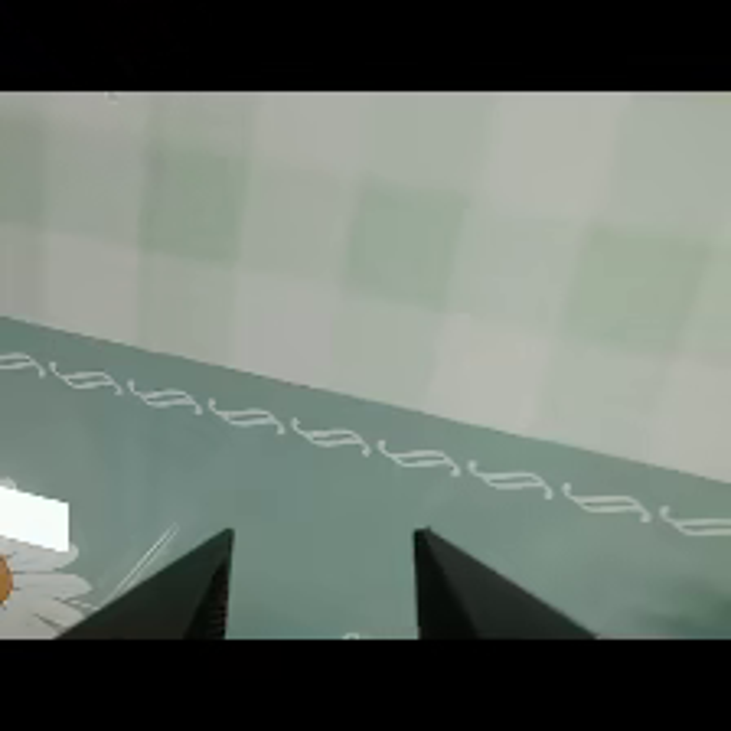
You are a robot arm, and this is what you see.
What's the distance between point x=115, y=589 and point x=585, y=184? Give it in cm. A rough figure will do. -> 26cm.
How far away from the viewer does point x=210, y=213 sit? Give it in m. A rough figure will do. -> 0.28m.
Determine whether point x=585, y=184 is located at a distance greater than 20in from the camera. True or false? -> False.
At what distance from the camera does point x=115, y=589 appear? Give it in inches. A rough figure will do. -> 14in.
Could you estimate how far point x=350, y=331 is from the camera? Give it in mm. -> 282mm.
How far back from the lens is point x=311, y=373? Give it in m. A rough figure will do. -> 0.29m.
